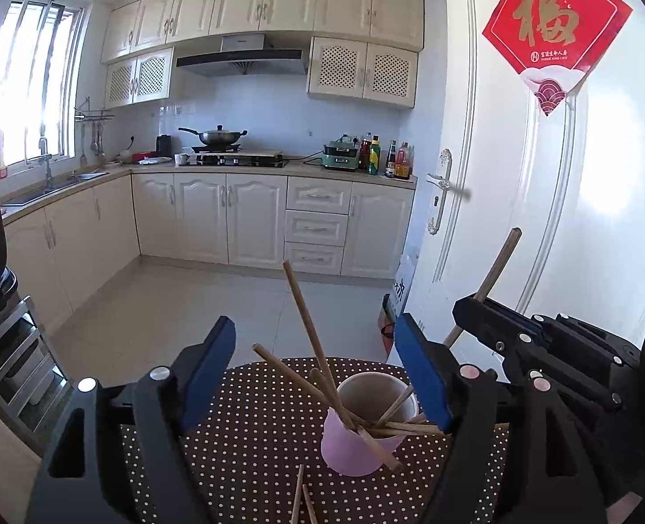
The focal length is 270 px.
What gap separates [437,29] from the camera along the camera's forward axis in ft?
3.542

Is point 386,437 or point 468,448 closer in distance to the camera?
point 468,448

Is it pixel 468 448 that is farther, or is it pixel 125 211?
pixel 125 211

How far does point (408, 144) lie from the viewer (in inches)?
68.95

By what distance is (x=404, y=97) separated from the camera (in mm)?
1604

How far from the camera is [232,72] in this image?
163.6 cm

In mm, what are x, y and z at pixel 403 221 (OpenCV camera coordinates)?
(531, -262, 1727)

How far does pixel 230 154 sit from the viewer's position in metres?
1.685

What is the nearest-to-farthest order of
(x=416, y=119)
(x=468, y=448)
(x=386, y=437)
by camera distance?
(x=468, y=448) → (x=386, y=437) → (x=416, y=119)

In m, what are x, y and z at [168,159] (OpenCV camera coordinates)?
(-1.205, -0.798, 1.797)

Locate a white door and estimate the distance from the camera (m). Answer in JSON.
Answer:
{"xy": [534, 205], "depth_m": 0.379}

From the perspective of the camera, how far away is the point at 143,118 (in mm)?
1832

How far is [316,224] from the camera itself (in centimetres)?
174.6

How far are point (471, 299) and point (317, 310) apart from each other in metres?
1.503

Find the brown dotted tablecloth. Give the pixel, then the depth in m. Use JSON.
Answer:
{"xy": [247, 426], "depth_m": 0.280}

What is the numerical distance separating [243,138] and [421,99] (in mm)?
1369

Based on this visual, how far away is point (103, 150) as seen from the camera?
5.518 feet

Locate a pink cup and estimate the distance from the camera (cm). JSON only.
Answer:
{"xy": [357, 448], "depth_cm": 19.5}

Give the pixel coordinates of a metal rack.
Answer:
(17,351)

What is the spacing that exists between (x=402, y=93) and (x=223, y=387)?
77.40 inches

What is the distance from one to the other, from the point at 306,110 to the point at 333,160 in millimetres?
564
